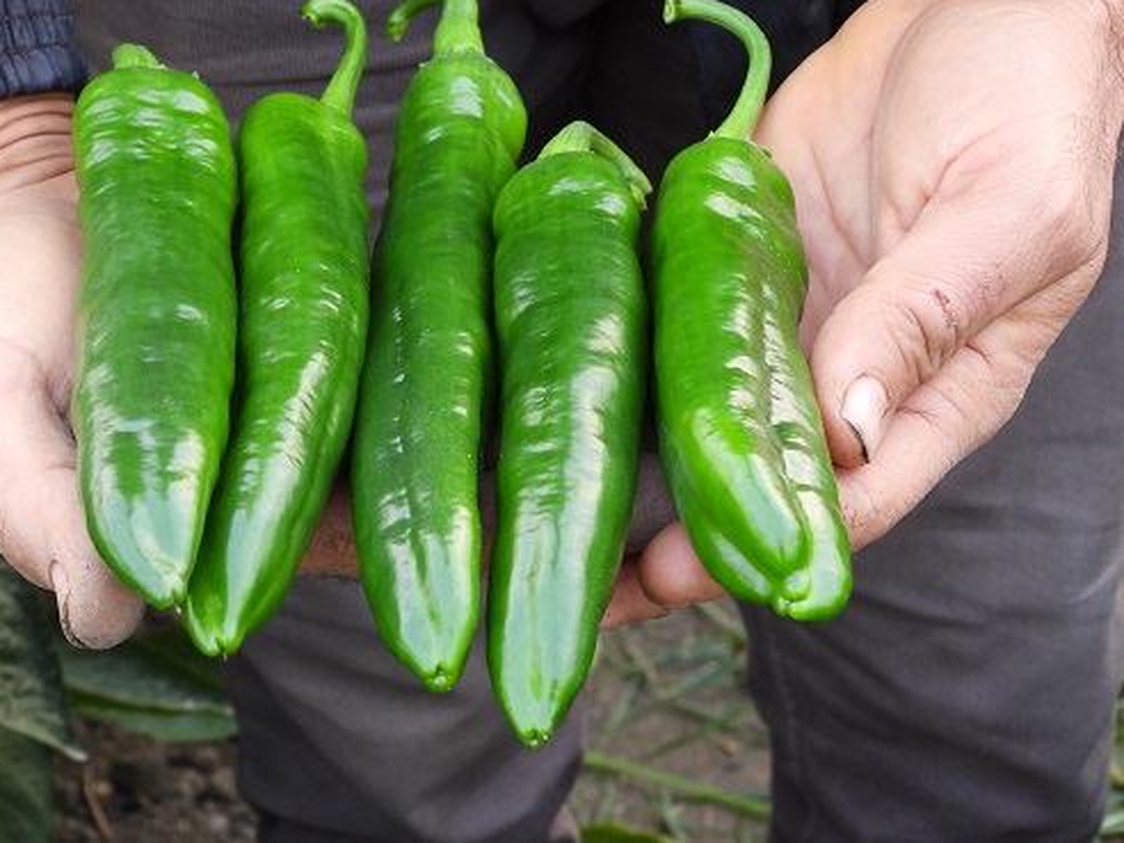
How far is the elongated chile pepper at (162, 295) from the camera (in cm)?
78.5
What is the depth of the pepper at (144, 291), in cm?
78.5
